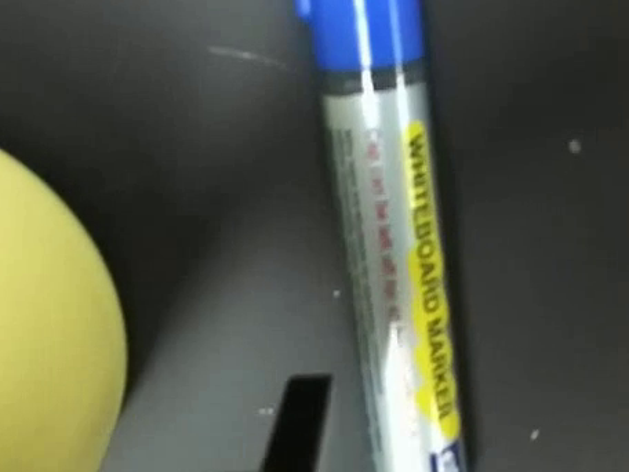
**How far into the scene is pixel (93,370), counting from the camera? Round it. Use a full sentence.**
The distance between the lens and pixel (93,370) is 0.18 m.

**Between the blue marker @ (391,253) and pixel (555,296), how far is it? Round it. Use a full sentence.**
In the real scene, pixel (555,296) and the blue marker @ (391,253) are separated by 0.04 m, point to point.

**Depth reading at the blue marker @ (391,253)? Round it. Use a full sentence.**
From where the picture was taken, the blue marker @ (391,253) is about 0.17 m away.

**What's the distance between pixel (93,370) and pixel (607,202)? Round it. Use a full sentence.**
The distance separating pixel (93,370) and pixel (607,202) is roughly 0.10 m.

**From this vantage point, how far off is pixel (87,362)? Round it. Use a full sentence.**
The distance between the lens and pixel (87,362) is 0.17 m.

